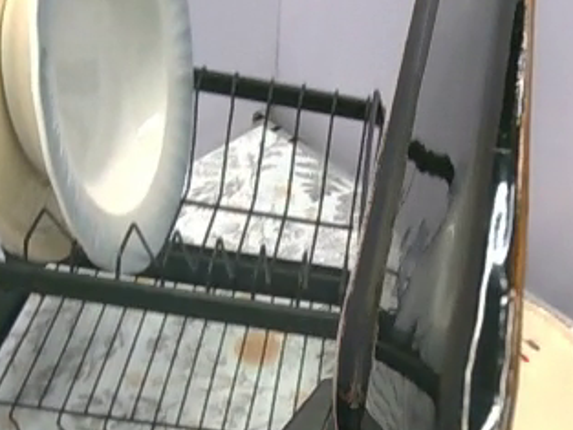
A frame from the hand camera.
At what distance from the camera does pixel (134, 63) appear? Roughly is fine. approx. 45 cm
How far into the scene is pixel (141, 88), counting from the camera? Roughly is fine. approx. 46 cm
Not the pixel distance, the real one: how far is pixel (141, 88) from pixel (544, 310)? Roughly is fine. approx. 45 cm
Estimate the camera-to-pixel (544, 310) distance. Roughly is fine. approx. 70 cm
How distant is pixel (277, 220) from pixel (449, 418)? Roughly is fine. approx. 71 cm
